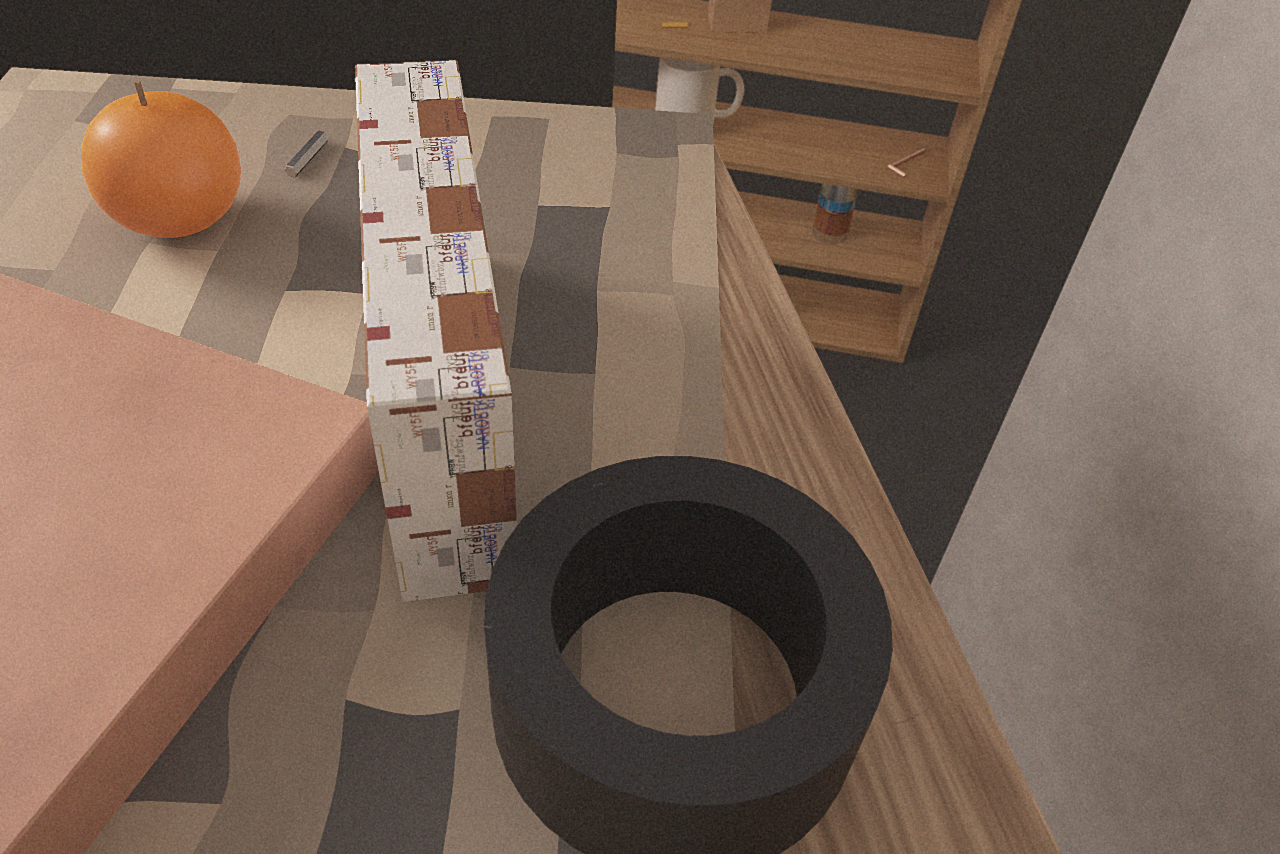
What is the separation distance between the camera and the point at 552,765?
0.882 ft

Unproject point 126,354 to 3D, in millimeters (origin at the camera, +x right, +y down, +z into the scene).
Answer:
(-179, -25, 373)

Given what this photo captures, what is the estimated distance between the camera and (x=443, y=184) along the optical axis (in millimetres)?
348

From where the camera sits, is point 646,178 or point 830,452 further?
point 646,178

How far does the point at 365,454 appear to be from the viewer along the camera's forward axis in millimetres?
368

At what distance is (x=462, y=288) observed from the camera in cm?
31.3

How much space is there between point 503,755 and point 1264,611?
1.501ft

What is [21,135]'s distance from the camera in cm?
51.3

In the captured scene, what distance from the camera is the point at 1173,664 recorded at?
650 millimetres

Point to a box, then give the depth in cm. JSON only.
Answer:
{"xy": [432, 332], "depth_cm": 30.0}

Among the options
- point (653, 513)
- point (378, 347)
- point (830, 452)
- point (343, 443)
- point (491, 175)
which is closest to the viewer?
point (378, 347)

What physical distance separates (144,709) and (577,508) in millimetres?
130

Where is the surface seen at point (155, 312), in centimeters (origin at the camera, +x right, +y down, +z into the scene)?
(-19.6, -4.6, 43.4)

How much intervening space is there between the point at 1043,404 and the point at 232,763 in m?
0.61

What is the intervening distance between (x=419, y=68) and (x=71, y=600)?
0.22 meters

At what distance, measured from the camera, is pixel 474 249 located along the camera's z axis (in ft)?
1.07

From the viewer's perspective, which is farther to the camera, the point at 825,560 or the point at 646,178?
the point at 646,178

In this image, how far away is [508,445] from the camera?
0.30 meters
